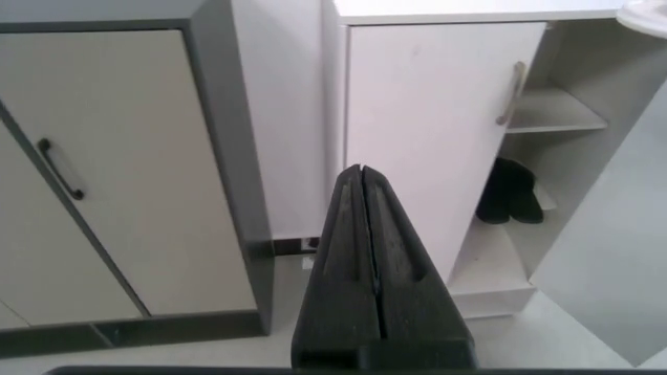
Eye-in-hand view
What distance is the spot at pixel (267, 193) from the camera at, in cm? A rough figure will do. 94
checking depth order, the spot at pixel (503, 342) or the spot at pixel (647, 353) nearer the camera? spot at pixel (647, 353)
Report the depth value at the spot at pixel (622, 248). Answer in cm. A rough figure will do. 65
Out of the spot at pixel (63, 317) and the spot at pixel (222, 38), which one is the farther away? spot at pixel (63, 317)
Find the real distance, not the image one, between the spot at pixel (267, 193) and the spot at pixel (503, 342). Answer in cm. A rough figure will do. 75
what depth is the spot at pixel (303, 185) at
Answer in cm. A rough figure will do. 94
